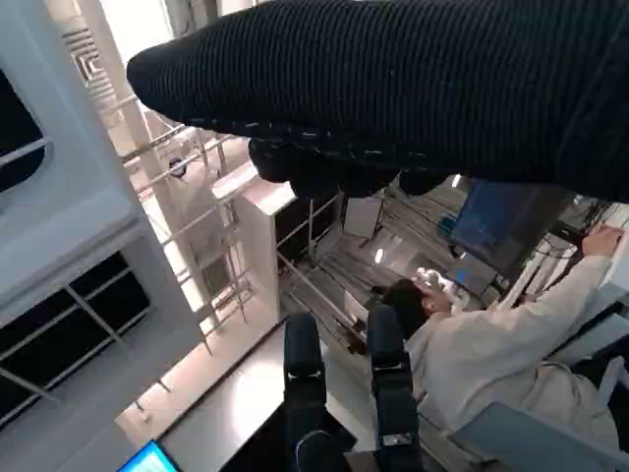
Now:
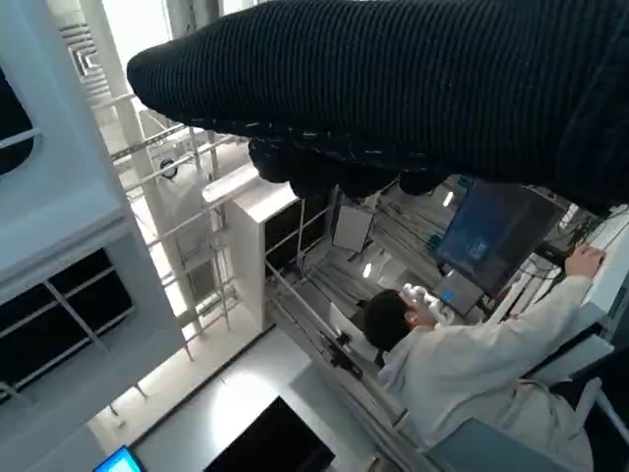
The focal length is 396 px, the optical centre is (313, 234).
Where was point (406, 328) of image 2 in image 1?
[424, 316]
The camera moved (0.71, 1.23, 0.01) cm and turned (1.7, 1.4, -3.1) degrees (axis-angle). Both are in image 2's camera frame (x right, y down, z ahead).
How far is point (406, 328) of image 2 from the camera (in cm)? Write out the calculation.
In image 1: (424, 316)
Lens distortion: small
With the camera's turn undone = (424, 316) rotated by (-1.7, -1.4, 3.1) degrees = (409, 333)
Disparity in y = 333 - 328 = 5 px, too small to triangulate
Estimated depth ~ 114.2 cm
